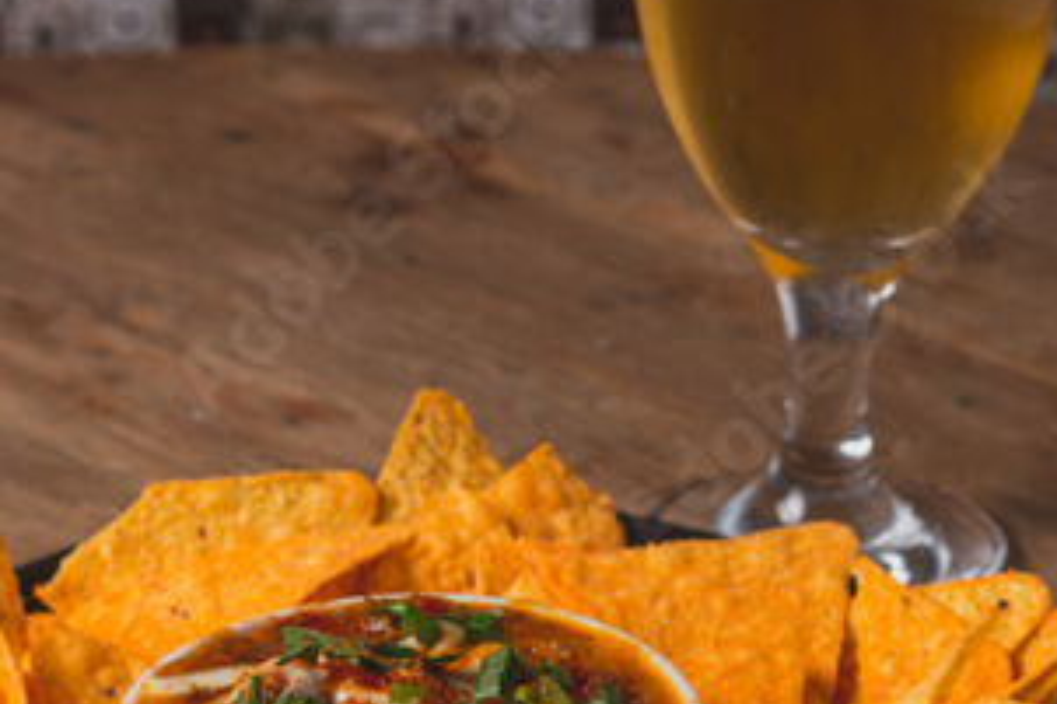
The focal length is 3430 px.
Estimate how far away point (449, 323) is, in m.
0.80
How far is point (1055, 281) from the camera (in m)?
0.82
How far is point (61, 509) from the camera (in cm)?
70.7
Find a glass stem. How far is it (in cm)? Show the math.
Location: (831, 383)
Edges: (831, 278), (831, 492)
Apparent size = 492 − 278 = 214 px
True size ≈ 4.4 cm
Depth = focal length × true size / apparent size = 3430 × 4.4 / 214 = 70.5 cm
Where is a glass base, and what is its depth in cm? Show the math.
Location: (880, 523)
Edges: (729, 499), (1006, 548)
Apparent size = √((1006 − 729)² + (548 − 499)²) = 281 px
True size ≈ 5.8 cm
Depth = focal length × true size / apparent size = 3430 × 5.8 / 281 = 70.8 cm
